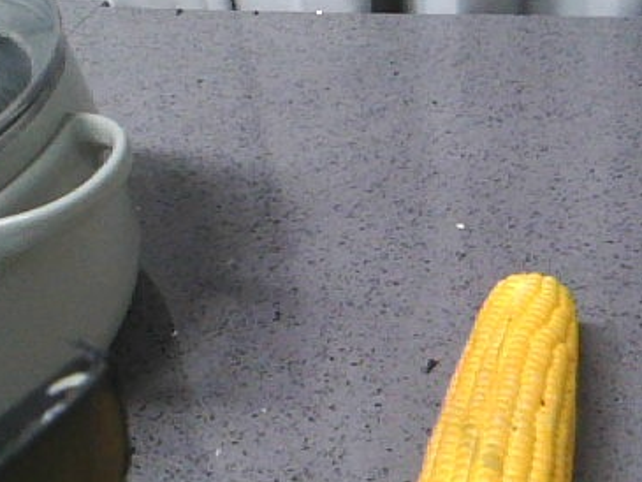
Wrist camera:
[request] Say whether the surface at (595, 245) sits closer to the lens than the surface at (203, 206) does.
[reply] yes
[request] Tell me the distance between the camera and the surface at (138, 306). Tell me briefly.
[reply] 434 mm, roughly.
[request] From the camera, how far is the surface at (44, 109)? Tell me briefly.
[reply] Somewhere near 325 mm.
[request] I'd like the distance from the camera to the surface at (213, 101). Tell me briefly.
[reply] Estimated at 577 mm.
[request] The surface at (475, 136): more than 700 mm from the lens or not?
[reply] no
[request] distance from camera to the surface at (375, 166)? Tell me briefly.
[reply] Approximately 497 mm.
